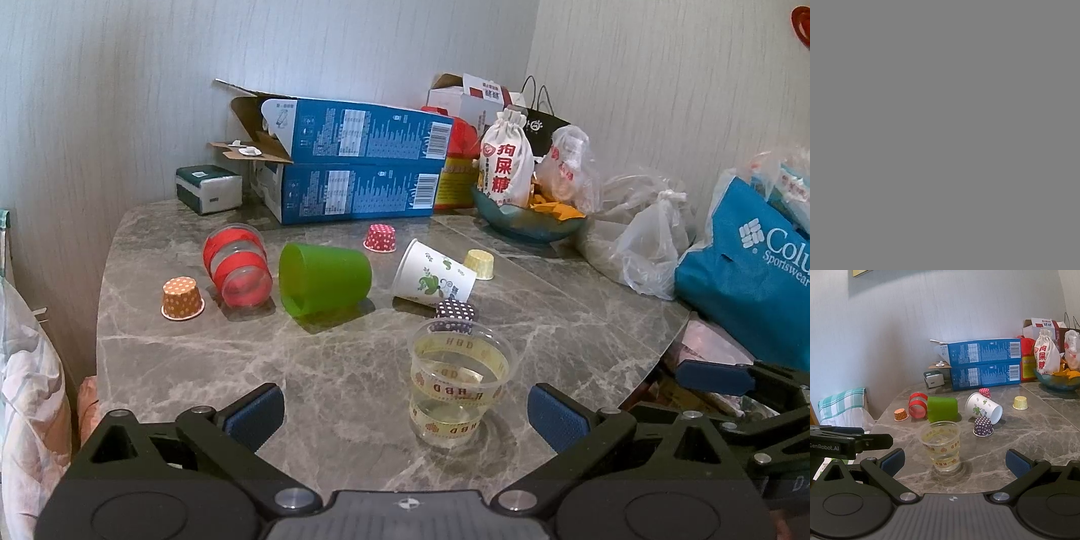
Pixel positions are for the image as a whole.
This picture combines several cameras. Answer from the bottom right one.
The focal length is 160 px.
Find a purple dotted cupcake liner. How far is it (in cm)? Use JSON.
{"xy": [983, 427], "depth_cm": 35.4}
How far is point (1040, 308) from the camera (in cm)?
72.4
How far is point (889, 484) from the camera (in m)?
0.063
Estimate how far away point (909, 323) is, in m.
0.753
